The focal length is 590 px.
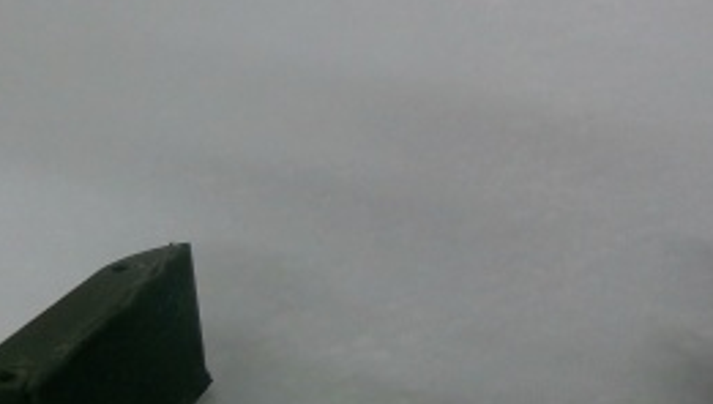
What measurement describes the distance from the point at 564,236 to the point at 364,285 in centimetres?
4.1

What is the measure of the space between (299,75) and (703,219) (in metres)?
0.094

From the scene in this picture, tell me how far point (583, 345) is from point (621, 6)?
9.1 cm

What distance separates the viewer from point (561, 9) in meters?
0.146

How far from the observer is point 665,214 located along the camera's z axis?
0.116 m

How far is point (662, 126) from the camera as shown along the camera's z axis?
12.7 cm

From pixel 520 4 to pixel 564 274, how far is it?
7.4 centimetres

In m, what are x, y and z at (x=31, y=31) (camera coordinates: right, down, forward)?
(-0.076, -0.040, 0.151)

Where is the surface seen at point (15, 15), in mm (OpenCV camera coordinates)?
(-81, -44, 154)

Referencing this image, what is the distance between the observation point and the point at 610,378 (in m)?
0.101

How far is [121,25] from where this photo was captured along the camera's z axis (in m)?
0.151

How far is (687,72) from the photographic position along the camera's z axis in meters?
0.134

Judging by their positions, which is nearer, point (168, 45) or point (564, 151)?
point (564, 151)

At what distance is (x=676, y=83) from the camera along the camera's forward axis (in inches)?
5.23

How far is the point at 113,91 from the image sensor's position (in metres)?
0.141

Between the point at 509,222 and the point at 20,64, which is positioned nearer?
the point at 509,222

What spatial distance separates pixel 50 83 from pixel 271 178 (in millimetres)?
58

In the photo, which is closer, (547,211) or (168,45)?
(547,211)

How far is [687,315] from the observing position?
0.345 ft

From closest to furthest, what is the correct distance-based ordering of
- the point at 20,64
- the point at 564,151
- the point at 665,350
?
the point at 665,350 < the point at 564,151 < the point at 20,64

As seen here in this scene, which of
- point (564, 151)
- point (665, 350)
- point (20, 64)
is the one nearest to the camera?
point (665, 350)

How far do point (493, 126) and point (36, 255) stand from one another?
0.314 feet

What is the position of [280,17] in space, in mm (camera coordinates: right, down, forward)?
(-18, -45, 150)
